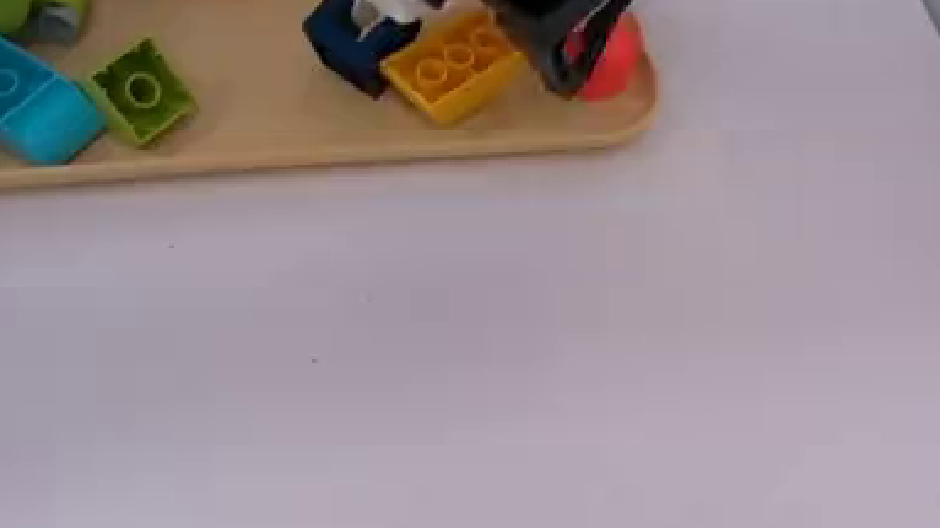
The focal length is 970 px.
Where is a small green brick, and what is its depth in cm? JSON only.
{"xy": [143, 94], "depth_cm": 39.0}
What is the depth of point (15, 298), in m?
0.36
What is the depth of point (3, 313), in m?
0.35
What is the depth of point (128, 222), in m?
0.38
